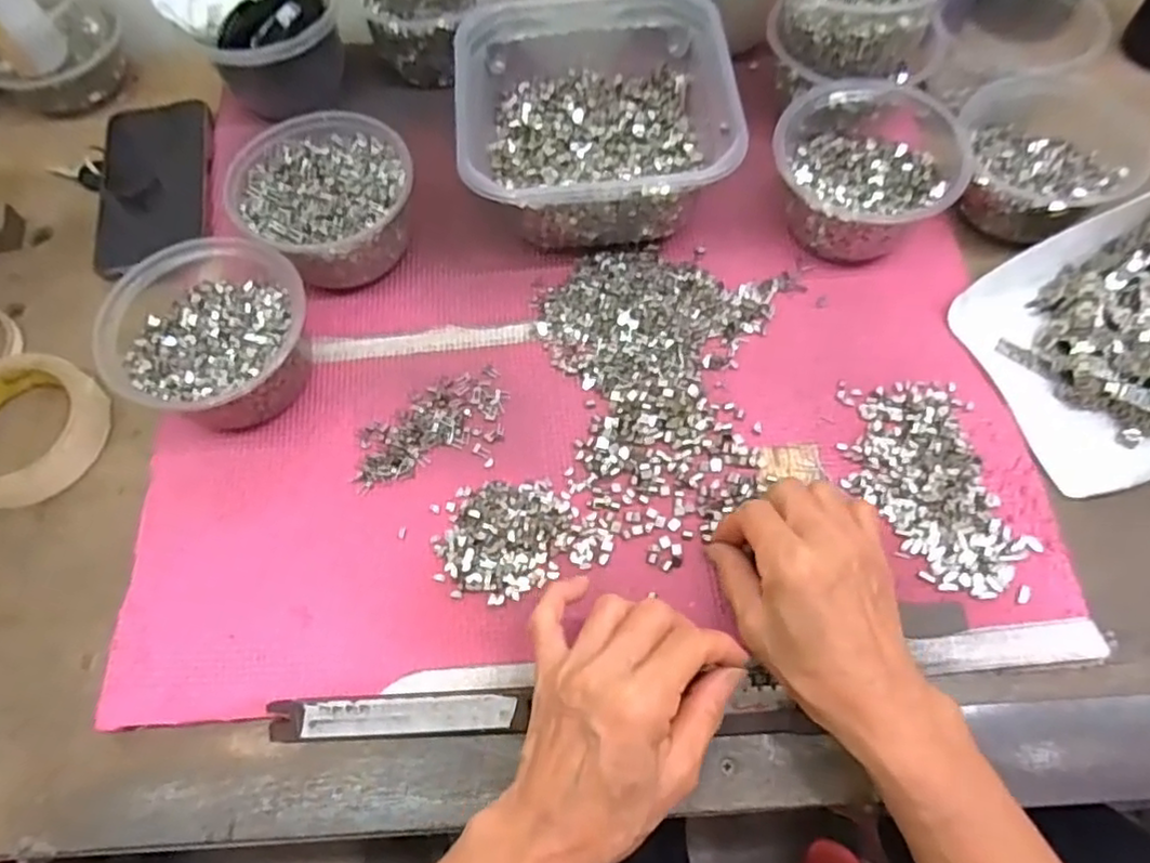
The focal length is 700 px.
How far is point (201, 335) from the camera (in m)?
0.396
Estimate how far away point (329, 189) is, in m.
0.438
